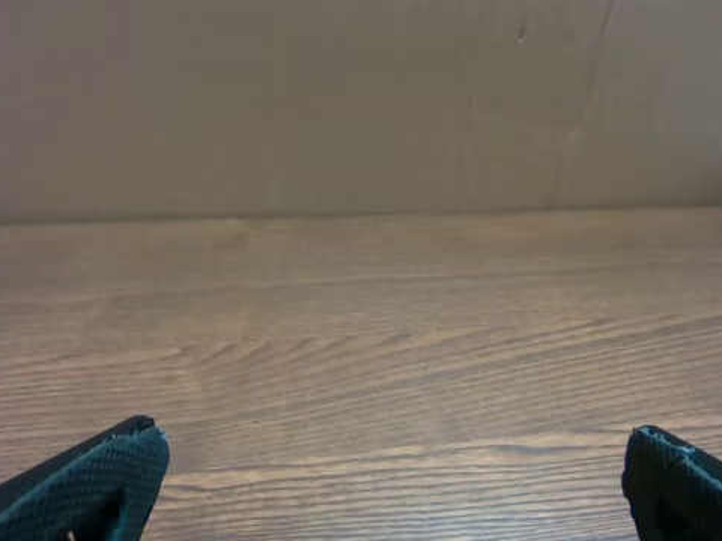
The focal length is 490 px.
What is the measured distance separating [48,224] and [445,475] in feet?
1.77

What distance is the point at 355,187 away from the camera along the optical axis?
1.993 ft

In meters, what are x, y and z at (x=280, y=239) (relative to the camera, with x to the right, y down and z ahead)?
(-0.090, -0.035, 0.563)

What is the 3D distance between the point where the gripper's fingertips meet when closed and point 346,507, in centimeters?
20.1

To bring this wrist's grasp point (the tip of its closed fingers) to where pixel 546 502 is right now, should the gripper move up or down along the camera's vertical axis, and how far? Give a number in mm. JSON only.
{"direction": "down", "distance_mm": 99}

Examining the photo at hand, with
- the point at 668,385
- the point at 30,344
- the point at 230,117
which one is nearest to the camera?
the point at 668,385

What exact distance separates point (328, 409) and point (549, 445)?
0.484 feet

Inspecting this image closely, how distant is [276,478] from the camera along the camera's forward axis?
287 millimetres

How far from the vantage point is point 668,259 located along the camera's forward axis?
20.97 inches

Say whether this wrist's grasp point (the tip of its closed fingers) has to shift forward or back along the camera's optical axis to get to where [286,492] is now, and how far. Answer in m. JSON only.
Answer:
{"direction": "forward", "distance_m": 0.184}

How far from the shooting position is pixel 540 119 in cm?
58.1

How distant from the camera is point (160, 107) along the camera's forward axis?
0.53 meters

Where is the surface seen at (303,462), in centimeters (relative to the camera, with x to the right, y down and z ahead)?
(-3.4, 11.6, 29.7)

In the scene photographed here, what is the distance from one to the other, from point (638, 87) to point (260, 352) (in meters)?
0.54

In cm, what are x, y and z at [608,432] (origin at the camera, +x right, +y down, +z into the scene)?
(16.6, 10.8, 31.4)

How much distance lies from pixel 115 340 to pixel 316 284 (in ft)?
0.58

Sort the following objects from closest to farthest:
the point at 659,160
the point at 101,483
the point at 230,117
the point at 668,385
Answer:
the point at 101,483 < the point at 668,385 < the point at 230,117 < the point at 659,160

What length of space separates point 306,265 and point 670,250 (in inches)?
16.73

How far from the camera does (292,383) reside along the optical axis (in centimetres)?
35.8

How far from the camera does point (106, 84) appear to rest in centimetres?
51.6

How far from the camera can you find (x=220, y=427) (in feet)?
1.05

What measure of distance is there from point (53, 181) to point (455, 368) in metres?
0.49

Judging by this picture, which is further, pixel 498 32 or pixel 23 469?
pixel 498 32

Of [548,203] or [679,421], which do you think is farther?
[548,203]

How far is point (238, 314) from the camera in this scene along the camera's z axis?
0.43 meters

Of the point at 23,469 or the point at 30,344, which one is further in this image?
the point at 30,344

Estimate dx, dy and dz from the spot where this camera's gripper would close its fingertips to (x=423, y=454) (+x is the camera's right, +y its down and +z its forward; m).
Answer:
(0.033, 0.081, 0.206)
